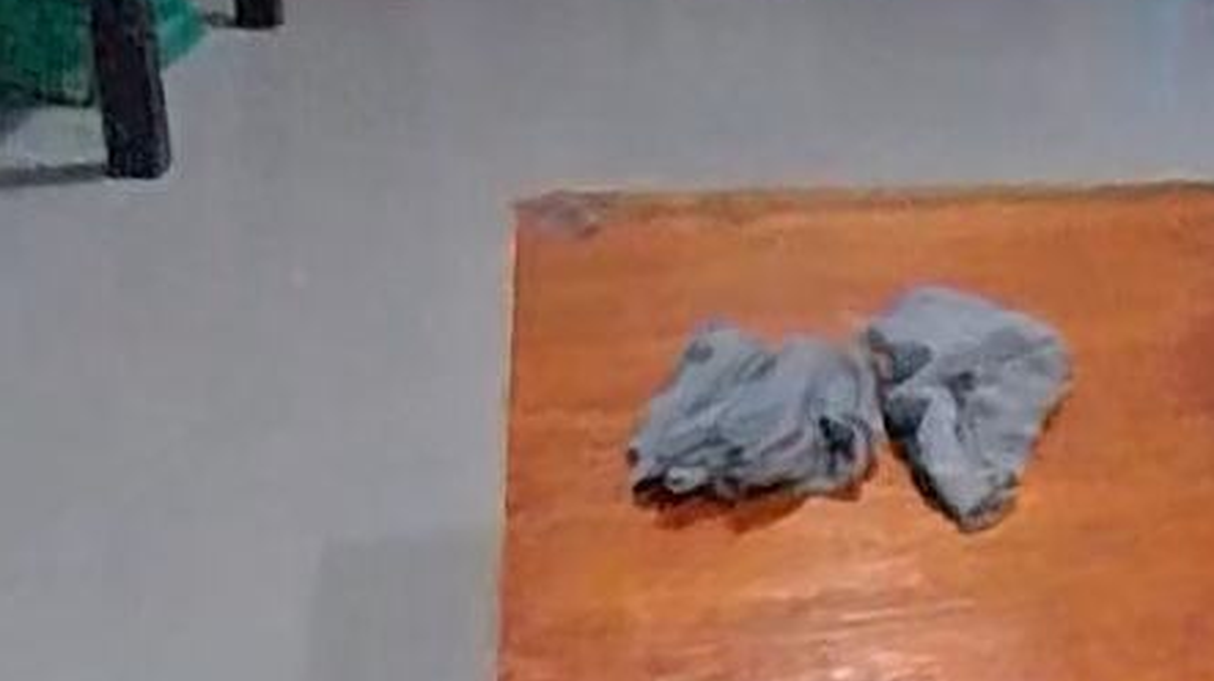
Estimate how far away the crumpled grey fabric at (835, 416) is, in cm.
86.7
